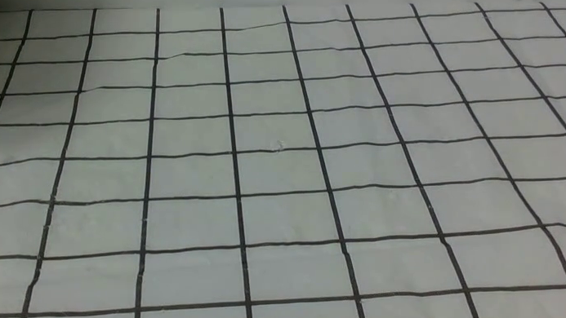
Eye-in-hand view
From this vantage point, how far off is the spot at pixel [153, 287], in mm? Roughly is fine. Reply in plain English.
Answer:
In camera coordinates, the spot at pixel [153, 287] has a depth of 328 mm.
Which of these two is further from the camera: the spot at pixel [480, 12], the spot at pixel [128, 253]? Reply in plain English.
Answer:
As for the spot at pixel [480, 12] and the spot at pixel [128, 253], the farther away is the spot at pixel [480, 12].
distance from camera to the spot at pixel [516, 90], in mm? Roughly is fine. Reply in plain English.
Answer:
Measured from the camera, the spot at pixel [516, 90] is 478 mm away.
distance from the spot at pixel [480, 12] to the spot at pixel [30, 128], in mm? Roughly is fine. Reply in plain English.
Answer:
Between the spot at pixel [480, 12] and the spot at pixel [30, 128], the distance is 340 mm.
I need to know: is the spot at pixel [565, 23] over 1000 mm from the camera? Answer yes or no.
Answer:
No.
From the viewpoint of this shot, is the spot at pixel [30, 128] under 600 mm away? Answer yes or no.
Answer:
Yes.
